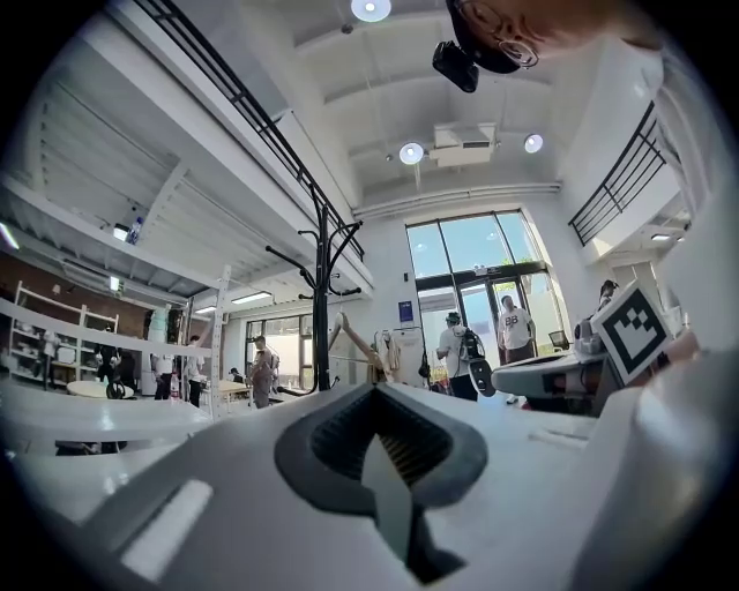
From the camera's point of view, is the spot at column 254, row 211 or the spot at column 427, row 274 farther away? Use a full sentence.
Of the spot at column 427, row 274 and the spot at column 254, row 211, the more remote from the camera is the spot at column 427, row 274.
How far do you reckon the spot at column 499, row 222 is from the spot at column 427, row 274? Use a full sentence.
As the crow flies, the spot at column 499, row 222 to the spot at column 427, row 274 is 2.58 m.
The spot at column 452, row 237 further away than the spot at column 510, row 289?
Yes
